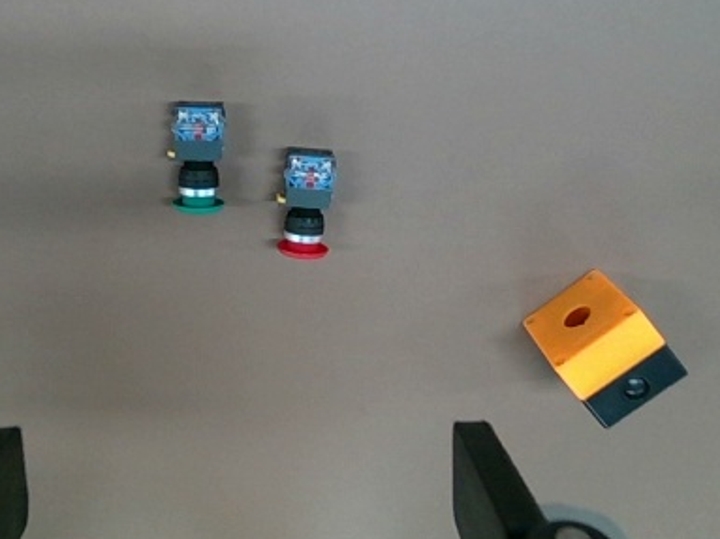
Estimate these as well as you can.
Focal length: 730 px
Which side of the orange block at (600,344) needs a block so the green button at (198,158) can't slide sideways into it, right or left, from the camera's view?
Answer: left
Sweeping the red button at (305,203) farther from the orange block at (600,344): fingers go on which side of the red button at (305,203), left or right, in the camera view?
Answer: right
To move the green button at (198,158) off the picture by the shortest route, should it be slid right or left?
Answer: left
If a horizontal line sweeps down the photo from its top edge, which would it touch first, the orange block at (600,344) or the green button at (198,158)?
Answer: the green button
